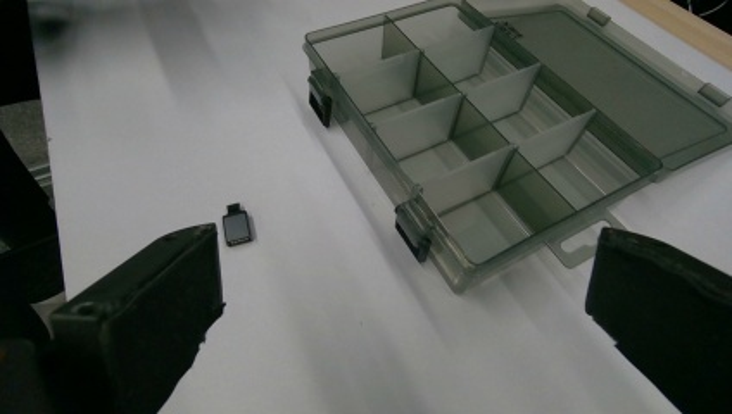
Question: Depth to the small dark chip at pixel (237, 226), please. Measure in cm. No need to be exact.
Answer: Roughly 22 cm from the viewpoint.

